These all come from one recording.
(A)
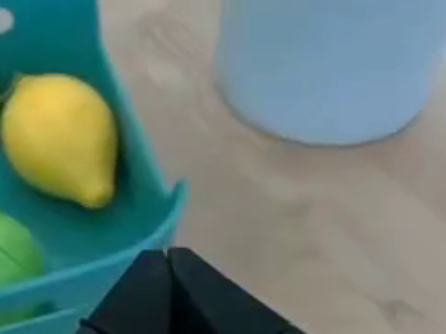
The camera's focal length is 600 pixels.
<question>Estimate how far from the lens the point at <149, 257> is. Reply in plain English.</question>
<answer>Approximately 9.9 cm.</answer>
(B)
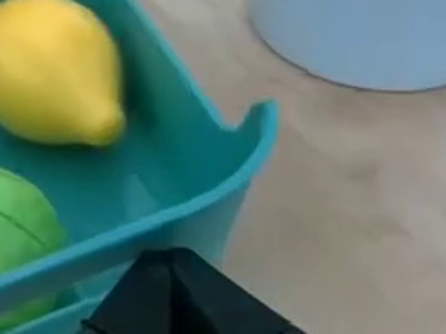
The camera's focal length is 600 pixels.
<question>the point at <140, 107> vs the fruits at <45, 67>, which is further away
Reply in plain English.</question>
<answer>The point at <140, 107>, by depth.</answer>
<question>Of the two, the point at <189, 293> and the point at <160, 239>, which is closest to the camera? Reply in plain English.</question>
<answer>Should be the point at <189, 293>.</answer>
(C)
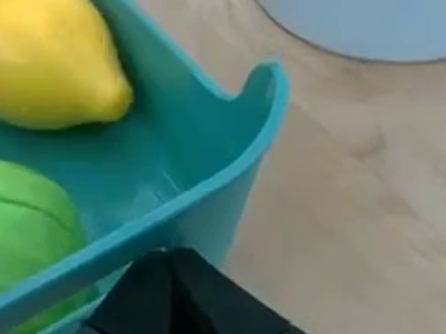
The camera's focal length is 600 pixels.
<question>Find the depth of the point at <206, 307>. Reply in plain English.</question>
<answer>About 8.0 cm.</answer>
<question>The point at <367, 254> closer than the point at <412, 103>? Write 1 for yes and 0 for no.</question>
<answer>1</answer>
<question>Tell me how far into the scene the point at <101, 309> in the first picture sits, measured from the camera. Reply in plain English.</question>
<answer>Roughly 7.7 cm from the viewpoint.</answer>
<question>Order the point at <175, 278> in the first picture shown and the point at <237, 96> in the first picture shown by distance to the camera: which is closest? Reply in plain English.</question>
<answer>The point at <175, 278> in the first picture shown, by the look of it.</answer>
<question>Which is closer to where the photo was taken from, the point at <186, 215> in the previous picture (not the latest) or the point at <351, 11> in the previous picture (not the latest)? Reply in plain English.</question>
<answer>The point at <186, 215> in the previous picture (not the latest) is nearer the lens.</answer>
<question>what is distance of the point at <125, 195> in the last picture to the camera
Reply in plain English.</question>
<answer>The camera is 16.5 cm from the point at <125, 195> in the last picture.</answer>
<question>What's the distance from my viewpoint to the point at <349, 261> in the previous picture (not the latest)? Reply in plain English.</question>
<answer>Maybe 17.3 cm.</answer>
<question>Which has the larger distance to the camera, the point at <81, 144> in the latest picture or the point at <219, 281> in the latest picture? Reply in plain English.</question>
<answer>Looks like the point at <81, 144> in the latest picture.</answer>
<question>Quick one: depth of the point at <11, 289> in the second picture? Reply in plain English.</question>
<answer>It's roughly 9.3 cm from the lens.</answer>
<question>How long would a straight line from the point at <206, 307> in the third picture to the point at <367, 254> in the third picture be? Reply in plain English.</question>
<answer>They're about 9.4 cm apart.</answer>
